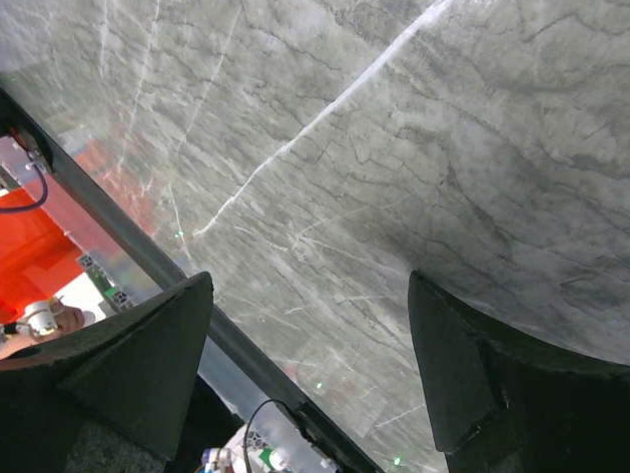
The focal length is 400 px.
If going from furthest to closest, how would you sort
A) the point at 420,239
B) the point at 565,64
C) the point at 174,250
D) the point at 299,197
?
the point at 174,250, the point at 299,197, the point at 420,239, the point at 565,64

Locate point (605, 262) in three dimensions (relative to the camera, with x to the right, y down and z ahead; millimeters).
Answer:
(71, 6, 94)

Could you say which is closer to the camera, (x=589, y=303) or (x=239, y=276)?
(x=589, y=303)

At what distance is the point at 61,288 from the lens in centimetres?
125.0

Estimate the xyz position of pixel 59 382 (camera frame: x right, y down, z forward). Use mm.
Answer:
(-42, 24, 65)

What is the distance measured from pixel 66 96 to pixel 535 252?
342mm

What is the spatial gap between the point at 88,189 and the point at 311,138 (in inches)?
15.64

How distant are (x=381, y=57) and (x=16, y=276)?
4.330 feet

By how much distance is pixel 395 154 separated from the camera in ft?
0.390

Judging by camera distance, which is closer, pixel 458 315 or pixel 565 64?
pixel 565 64

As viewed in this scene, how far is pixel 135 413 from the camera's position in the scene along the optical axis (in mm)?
91

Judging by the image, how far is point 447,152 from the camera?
106mm

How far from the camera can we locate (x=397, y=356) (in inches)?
7.73

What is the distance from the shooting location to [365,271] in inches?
6.65

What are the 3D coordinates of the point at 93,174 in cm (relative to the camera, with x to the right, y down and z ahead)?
(-22.5, -6.3, 40.1)

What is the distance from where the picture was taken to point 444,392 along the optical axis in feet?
0.338

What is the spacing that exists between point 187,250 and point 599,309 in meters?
0.292

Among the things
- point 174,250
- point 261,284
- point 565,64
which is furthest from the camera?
point 174,250

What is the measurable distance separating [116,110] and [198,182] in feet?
0.259

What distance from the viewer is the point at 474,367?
83mm

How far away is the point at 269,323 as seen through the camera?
0.301 metres

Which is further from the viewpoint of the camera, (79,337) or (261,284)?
(261,284)
